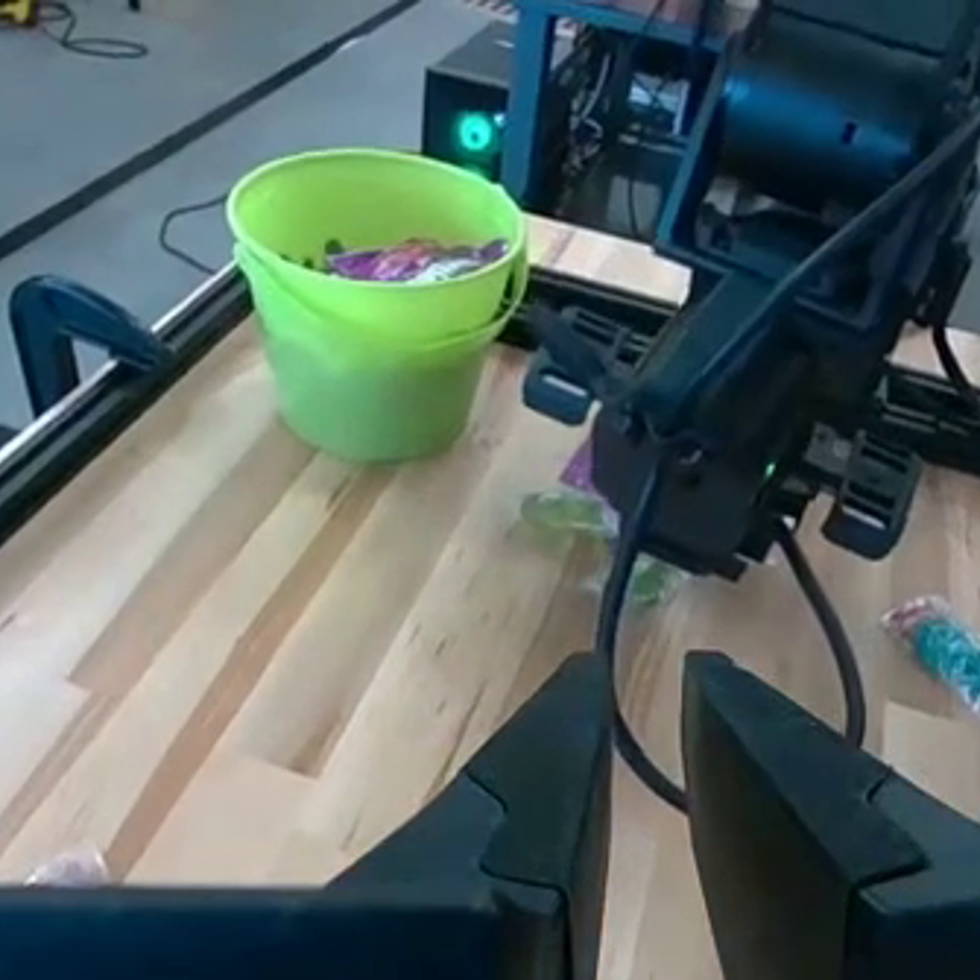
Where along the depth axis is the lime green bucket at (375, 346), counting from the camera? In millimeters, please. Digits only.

445

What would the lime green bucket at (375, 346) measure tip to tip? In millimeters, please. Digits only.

176

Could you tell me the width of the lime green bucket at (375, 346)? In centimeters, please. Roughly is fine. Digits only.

12

